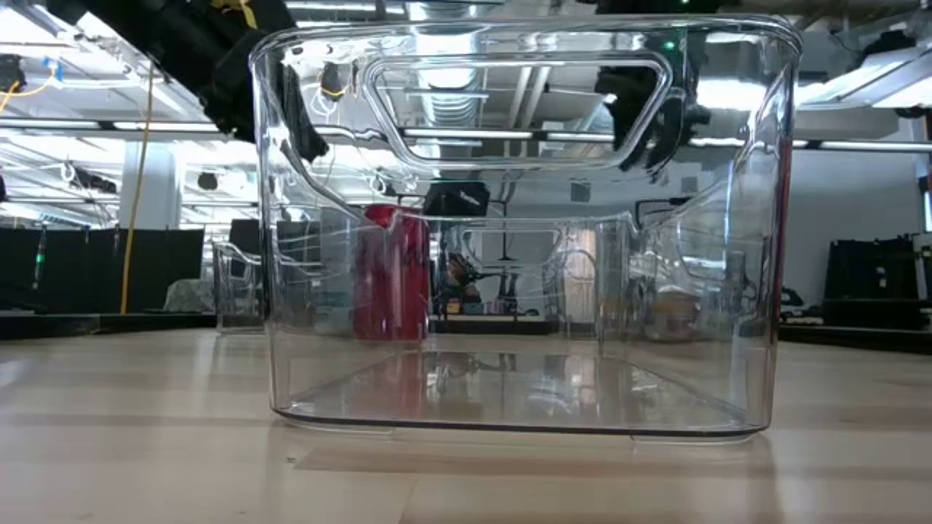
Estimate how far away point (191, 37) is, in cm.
37.4
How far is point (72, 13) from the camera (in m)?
0.364
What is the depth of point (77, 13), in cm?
37.1
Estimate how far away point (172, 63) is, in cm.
38.0
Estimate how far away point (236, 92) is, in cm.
33.5
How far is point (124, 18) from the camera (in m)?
0.360
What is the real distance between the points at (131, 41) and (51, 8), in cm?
5.0
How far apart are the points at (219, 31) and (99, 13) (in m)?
0.081
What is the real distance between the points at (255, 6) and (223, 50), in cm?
9.2
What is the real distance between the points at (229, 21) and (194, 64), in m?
0.047
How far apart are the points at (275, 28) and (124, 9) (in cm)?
10.7
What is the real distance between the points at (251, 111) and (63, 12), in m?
0.146
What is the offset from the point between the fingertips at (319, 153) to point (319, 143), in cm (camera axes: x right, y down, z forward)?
0.9, -0.2, -3.0
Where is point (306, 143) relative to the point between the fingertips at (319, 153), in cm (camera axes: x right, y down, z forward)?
0.0, 0.0, -3.7
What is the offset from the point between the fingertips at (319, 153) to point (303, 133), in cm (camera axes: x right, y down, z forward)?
-0.1, -0.8, -4.1
